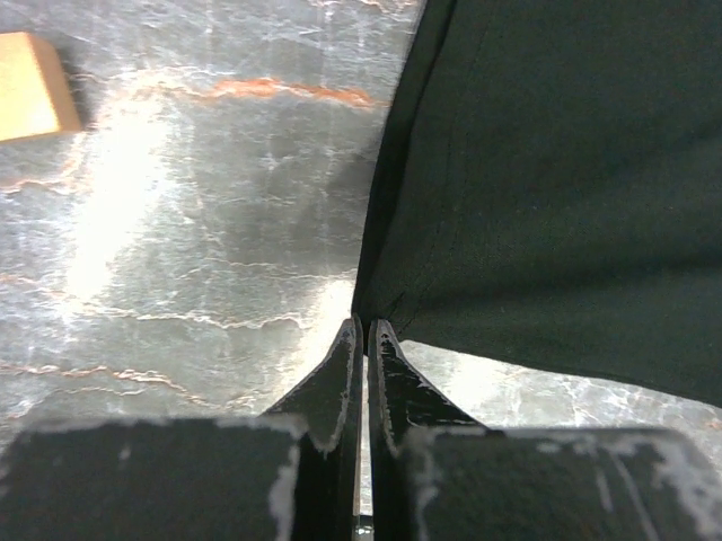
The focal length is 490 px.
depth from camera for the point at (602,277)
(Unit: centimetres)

Approximately 21.4 centimetres.

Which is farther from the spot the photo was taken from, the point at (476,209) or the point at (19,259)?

The point at (476,209).

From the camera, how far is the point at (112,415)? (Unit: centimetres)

Approximately 18.1 centimetres.

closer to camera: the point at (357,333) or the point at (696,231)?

The point at (357,333).

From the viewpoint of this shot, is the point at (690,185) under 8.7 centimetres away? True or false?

False.

